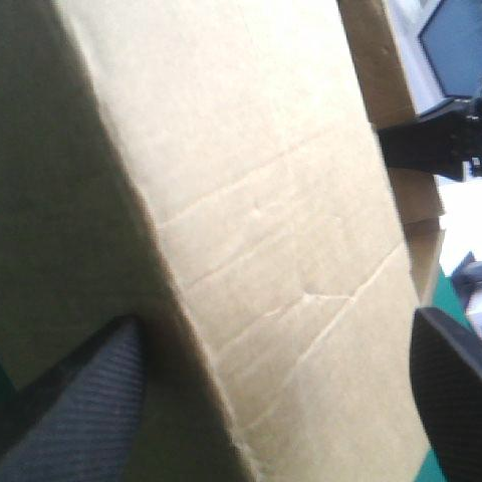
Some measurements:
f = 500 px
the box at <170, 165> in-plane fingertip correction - left by 1.0 inches and up by 1.6 inches
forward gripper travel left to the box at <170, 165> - 0.7 inches
